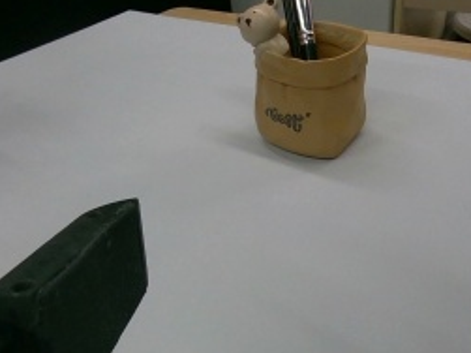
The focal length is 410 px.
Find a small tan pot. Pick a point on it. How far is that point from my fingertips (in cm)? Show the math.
Where the fingertips would meet: pixel (320, 213), depth ~ 11.2 cm
Small tan pot: pixel (310, 91), depth ~ 26.5 cm
Forward = object depth - fingertip depth = 26.5 - 11.2 = 15.3 cm
Right of the fingertips ~ 0.6 cm
Down from the fingertips ~ -7.0 cm
Straight-line distance = sqrt(forward**2 + right**2 + down**2) = sqrt(15.3**2 + 0.6**2 + (-7.0)**2) = 16.8 cm
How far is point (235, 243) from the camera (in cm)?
24.6
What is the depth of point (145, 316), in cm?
21.1
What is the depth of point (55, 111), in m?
0.406
